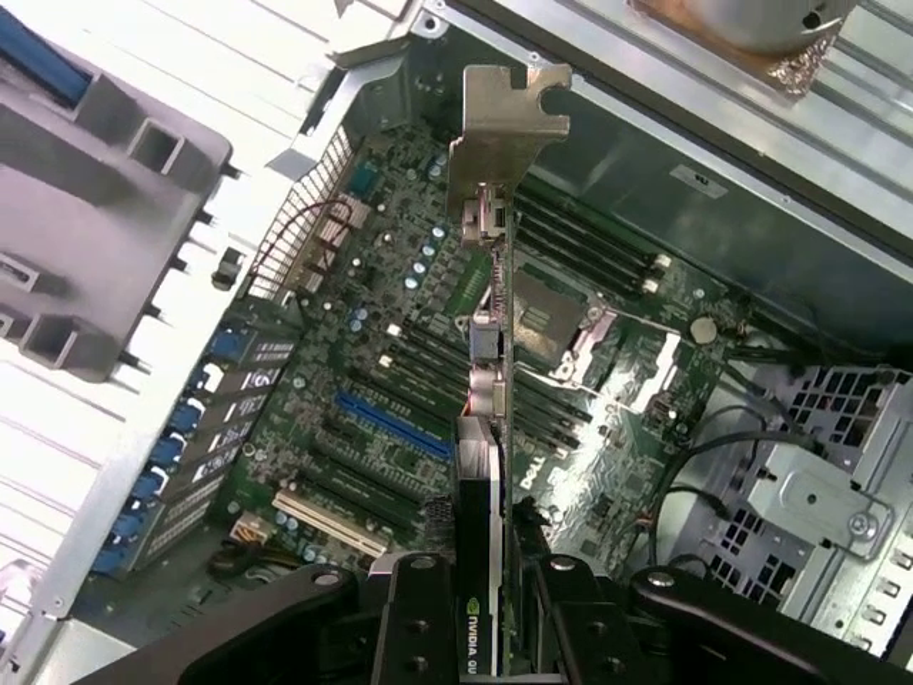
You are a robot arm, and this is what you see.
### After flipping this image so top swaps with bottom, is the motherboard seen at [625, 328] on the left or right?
right

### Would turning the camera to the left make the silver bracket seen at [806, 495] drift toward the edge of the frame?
yes

